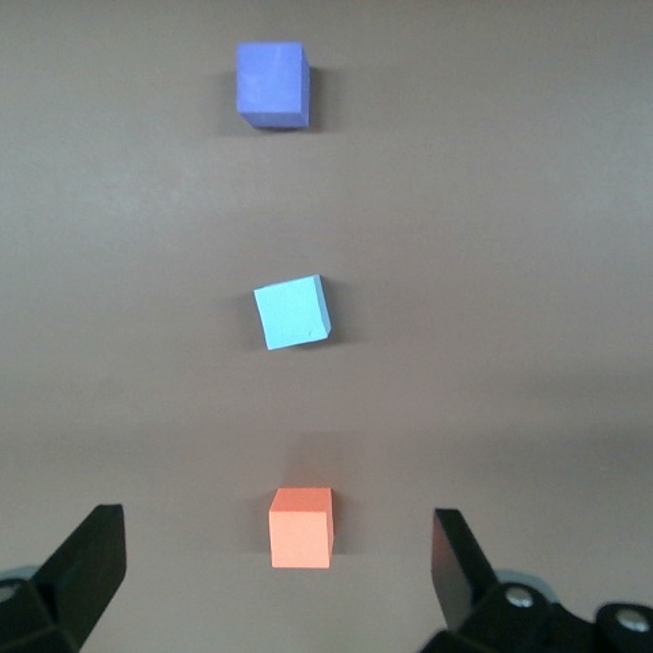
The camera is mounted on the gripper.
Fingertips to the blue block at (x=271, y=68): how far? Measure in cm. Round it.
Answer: 43
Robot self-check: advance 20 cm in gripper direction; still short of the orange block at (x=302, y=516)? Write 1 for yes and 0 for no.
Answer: 1
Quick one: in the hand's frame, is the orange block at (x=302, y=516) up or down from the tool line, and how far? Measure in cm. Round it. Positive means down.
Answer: 18
